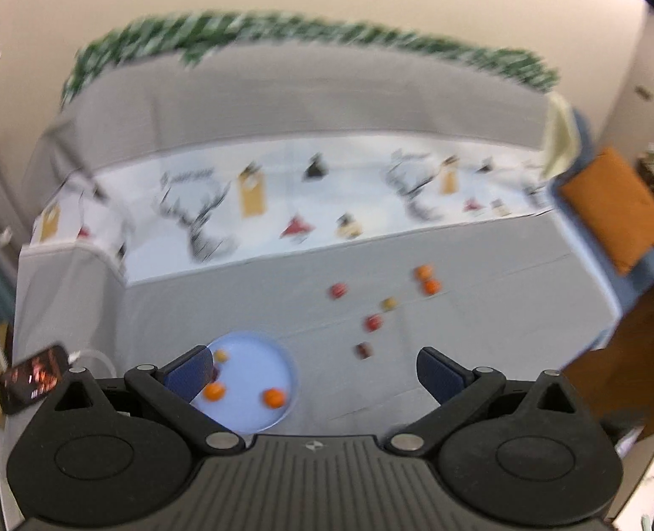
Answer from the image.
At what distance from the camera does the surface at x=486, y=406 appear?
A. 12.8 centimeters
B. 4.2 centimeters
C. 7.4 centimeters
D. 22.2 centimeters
C. 7.4 centimeters
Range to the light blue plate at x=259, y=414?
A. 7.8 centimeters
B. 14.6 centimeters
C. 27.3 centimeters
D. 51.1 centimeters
D. 51.1 centimeters
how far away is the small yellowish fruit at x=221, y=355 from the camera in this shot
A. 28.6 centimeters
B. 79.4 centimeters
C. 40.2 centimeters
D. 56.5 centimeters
D. 56.5 centimeters
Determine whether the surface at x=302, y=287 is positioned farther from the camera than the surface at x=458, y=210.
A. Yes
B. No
B. No
